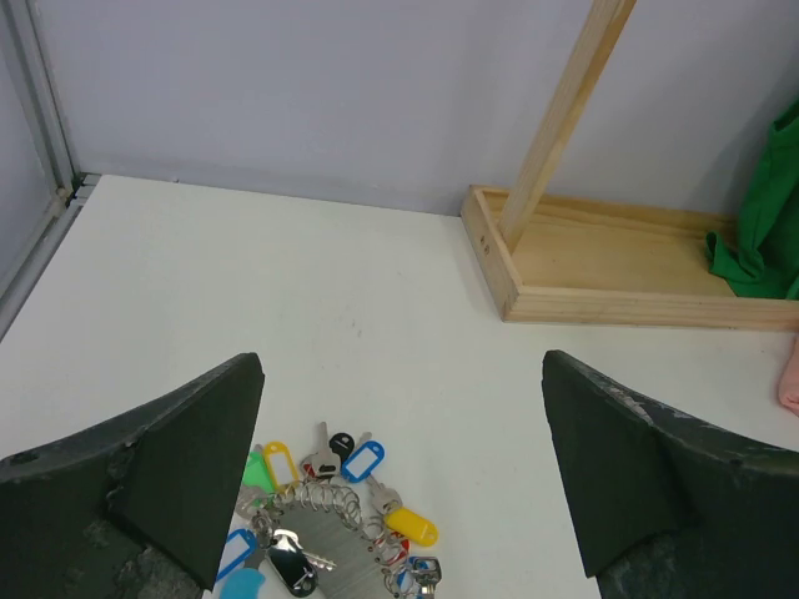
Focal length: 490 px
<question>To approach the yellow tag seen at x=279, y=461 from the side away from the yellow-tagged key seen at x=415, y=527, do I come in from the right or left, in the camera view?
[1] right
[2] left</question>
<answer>2</answer>
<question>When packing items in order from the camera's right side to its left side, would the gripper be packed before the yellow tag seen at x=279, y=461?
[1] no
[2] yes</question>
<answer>2</answer>
